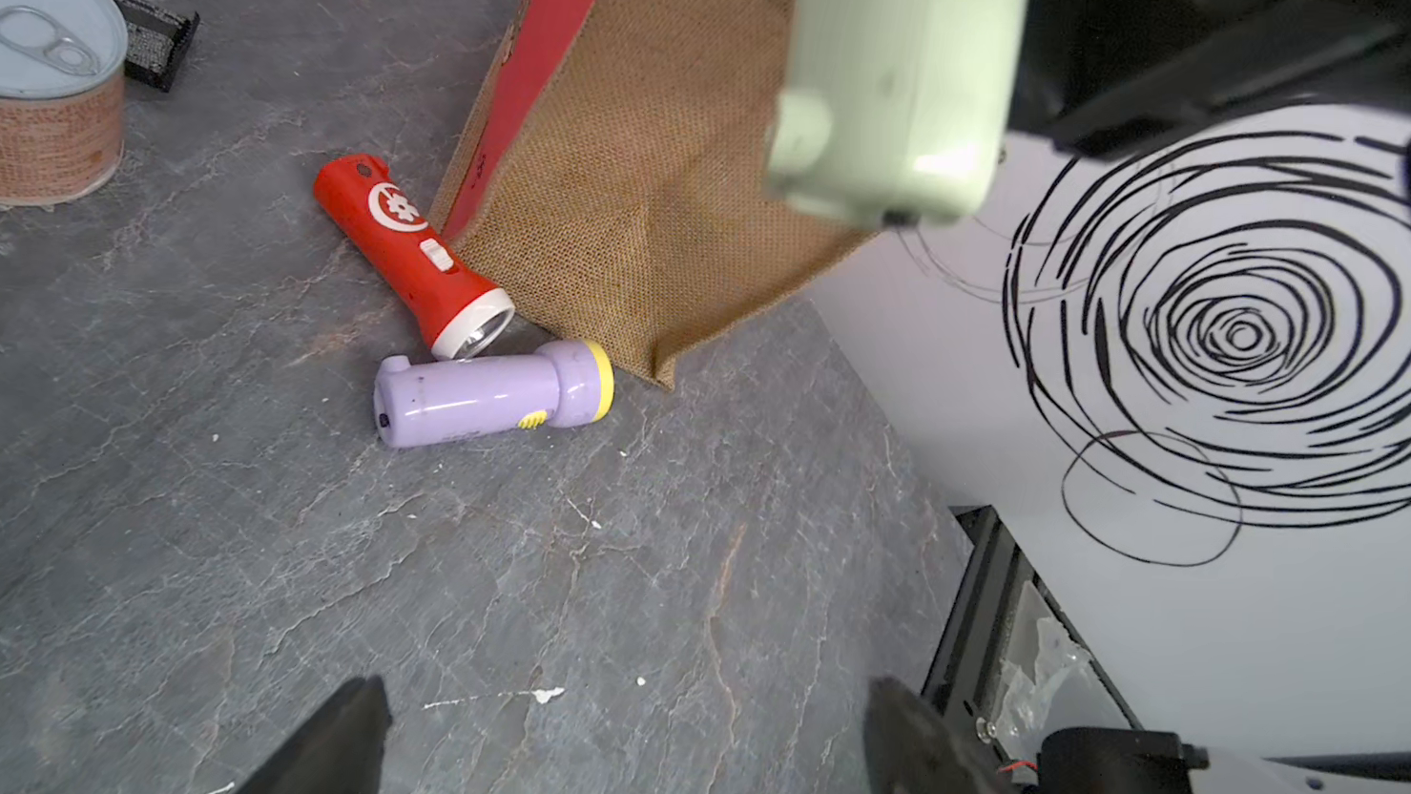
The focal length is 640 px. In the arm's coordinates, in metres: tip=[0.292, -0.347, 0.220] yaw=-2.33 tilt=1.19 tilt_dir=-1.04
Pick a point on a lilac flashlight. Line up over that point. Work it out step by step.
Lilac flashlight: pixel (489, 393)
Where the gripper would land: (300, 781)
Error right in the picture ≈ 0.039 m
Error up in the picture ≈ 0.150 m
Picture right, in the arm's axes = (cos(yaw), sin(yaw)) = (cos(-2.33), sin(-2.33)) = (-0.688, -0.725)
Picture up, in the arm's axes = (-sin(yaw), cos(yaw)) = (0.725, -0.688)
Move = error right · picture right + error up · picture up = 0.039 · (-0.688, -0.725) + 0.150 · (0.725, -0.688) = (0.082, -0.131) m
Goal = tip + move = (0.292, -0.347) + (0.082, -0.131) = (0.374, -0.478) m
Length of the move = √(0.082² + (-0.131)²) = 0.155 m
Lined up before the move (within 0.02 m)? 0.155 ≥ 0.02, so no
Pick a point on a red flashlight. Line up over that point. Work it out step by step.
Red flashlight: pixel (409, 255)
Where the gripper would land: (300, 781)
Error right in the picture ≈ -0.014 m, ignoring height (the point only appears right of the landing spot because of the viewpoint)
Error up in the picture ≈ 0.209 m
Picture right, in the arm's axes = (cos(yaw), sin(yaw)) = (cos(-2.33), sin(-2.33)) = (-0.688, -0.725)
Picture up, in the arm's axes = (-sin(yaw), cos(yaw)) = (0.725, -0.688)
Move = error right · picture right + error up · picture up = -0.014 · (-0.688, -0.725) + 0.209 · (0.725, -0.688) = (0.161, -0.134) m
Goal = tip + move = (0.292, -0.347) + (0.161, -0.134) = (0.453, -0.481) m
Length of the move = √(0.161² + (-0.134)²) = 0.209 m
Lined up before the move (within 0.02 m)? 0.209 ≥ 0.02, so no
